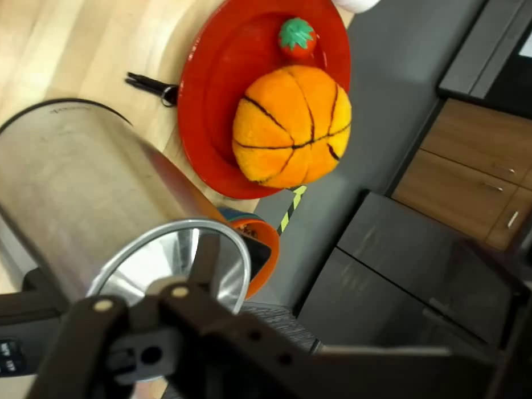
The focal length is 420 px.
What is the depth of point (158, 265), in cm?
23.8
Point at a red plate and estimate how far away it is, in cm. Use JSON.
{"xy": [212, 74], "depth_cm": 45.3}
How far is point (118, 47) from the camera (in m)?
0.393
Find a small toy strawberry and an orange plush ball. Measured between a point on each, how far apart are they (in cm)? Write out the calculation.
Small toy strawberry: pixel (297, 42), depth: about 46.8 cm
Orange plush ball: pixel (292, 123), depth: about 43.5 cm
Offset in the image plane: about 9.7 cm
Depth offset = 46.8 - 43.5 = 3.3 cm
Total distance = sqrt(offset in the image plane^2 + depth offset^2) = sqrt(9.7^2 + 3.3^2) = 10.2 cm
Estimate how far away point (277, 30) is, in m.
0.480
